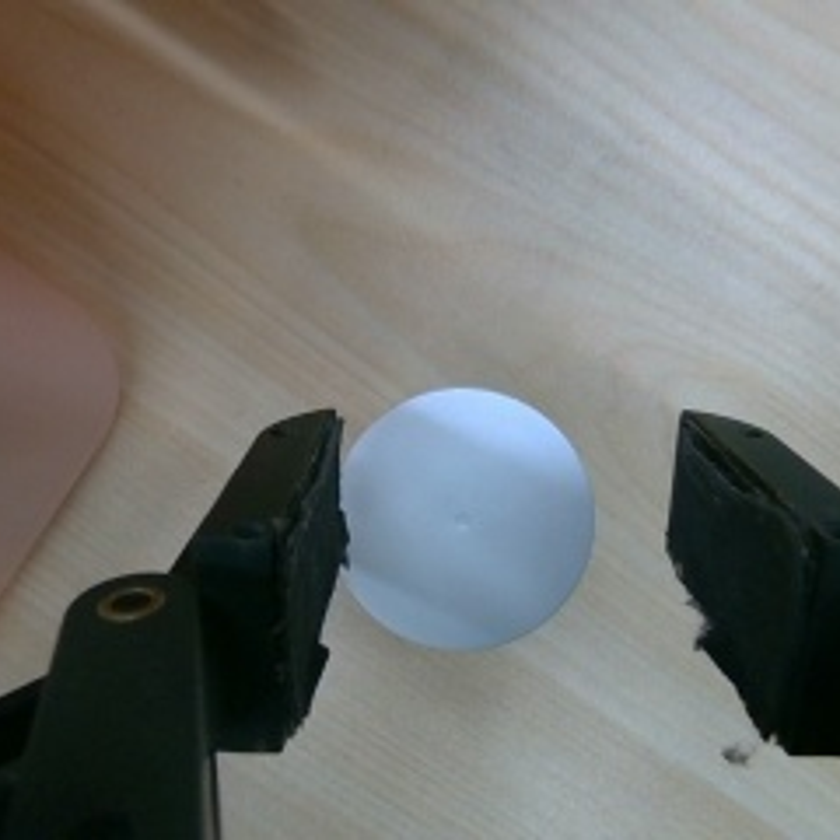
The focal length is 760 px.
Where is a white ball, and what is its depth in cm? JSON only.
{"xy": [470, 502], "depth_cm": 11.4}
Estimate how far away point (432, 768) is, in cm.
17.1
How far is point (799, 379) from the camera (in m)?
0.169
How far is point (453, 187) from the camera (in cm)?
16.7
